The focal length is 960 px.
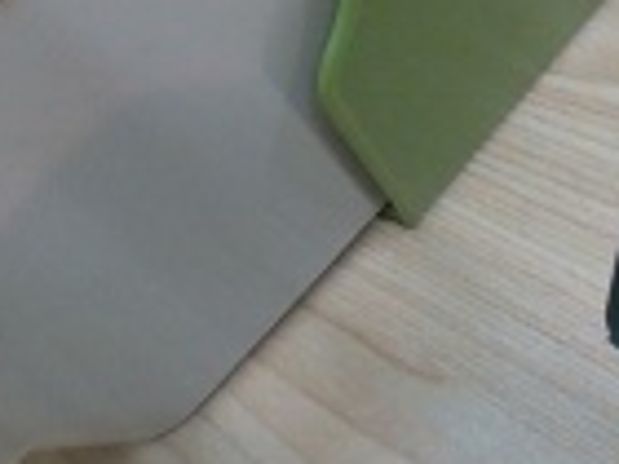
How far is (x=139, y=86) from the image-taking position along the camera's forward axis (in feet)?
0.34

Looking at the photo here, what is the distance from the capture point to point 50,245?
0.11 m

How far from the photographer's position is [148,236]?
5.16 inches

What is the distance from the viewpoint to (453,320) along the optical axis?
197 millimetres

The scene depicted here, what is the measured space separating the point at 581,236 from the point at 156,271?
0.10m

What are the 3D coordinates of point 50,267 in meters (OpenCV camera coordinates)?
(-0.030, 0.004, 0.111)

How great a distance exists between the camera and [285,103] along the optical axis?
14.7cm

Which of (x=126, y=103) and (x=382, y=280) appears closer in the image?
(x=126, y=103)

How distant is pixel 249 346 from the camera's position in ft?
0.62

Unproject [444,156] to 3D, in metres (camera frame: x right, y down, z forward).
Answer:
(0.026, -0.016, 0.201)

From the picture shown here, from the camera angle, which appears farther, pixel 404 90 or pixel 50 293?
pixel 404 90

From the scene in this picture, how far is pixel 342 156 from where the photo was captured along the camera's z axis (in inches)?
6.93

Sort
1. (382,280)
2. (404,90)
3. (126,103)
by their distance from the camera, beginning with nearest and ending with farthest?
(126,103)
(404,90)
(382,280)

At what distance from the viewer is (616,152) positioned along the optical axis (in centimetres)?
22.1

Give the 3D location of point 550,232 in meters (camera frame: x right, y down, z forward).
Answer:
(0.048, -0.001, 0.209)

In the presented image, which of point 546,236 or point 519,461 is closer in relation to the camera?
point 519,461

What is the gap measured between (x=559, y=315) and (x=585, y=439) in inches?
0.97

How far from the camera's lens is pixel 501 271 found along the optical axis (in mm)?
203

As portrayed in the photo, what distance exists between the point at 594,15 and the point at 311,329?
112 millimetres

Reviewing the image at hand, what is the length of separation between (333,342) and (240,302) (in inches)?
1.05

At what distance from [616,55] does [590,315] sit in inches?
2.89

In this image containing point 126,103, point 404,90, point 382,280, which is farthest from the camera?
point 382,280
